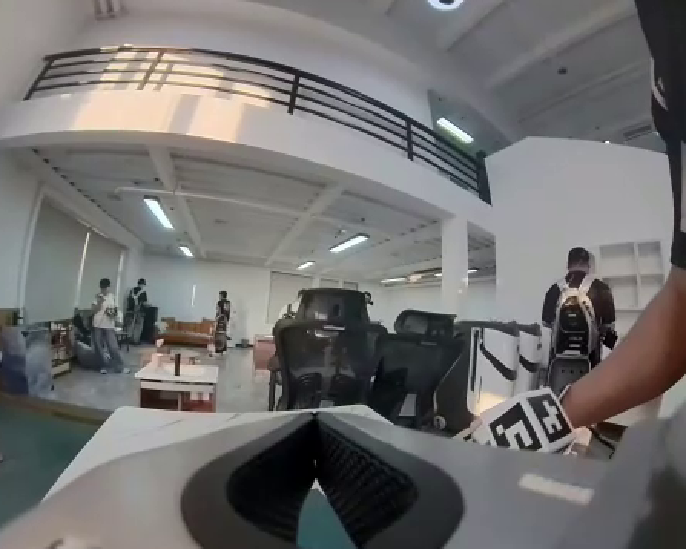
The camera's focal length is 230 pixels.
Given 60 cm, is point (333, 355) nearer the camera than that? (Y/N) N.
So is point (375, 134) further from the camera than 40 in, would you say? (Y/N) Y.
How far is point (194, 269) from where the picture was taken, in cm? 479 cm.
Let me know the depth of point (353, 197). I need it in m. 3.17 m.
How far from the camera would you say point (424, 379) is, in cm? 130 cm.
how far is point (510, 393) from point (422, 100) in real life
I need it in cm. 434 cm.
